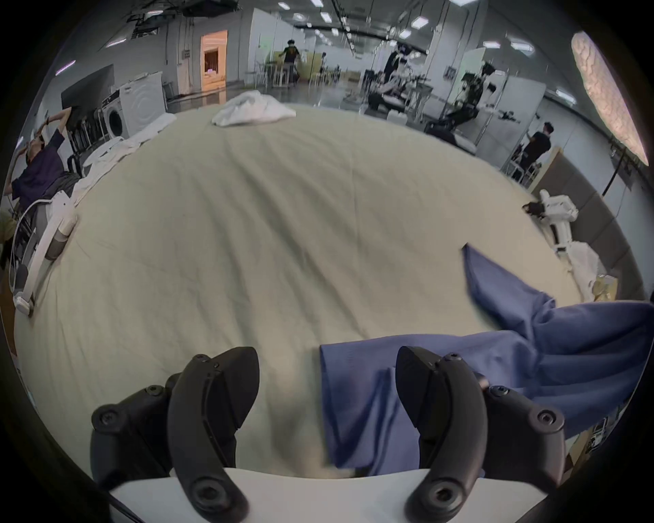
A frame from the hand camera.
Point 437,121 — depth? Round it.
roughly 175cm
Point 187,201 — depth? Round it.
roughly 21cm
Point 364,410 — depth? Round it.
roughly 11cm
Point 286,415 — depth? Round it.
roughly 11cm
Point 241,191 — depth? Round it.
roughly 23cm
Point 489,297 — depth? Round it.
roughly 18cm
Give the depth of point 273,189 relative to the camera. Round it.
roughly 24cm
